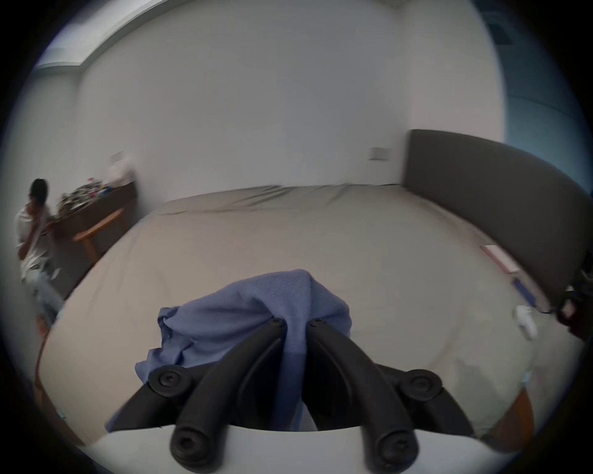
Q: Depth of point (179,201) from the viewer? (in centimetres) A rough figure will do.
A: 115 cm
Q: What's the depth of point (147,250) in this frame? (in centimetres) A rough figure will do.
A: 59 cm
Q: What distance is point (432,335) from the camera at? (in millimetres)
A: 263 mm
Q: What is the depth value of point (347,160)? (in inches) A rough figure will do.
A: 47 in
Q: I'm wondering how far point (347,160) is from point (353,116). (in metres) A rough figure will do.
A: 0.33 m
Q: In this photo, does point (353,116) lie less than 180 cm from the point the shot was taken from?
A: yes
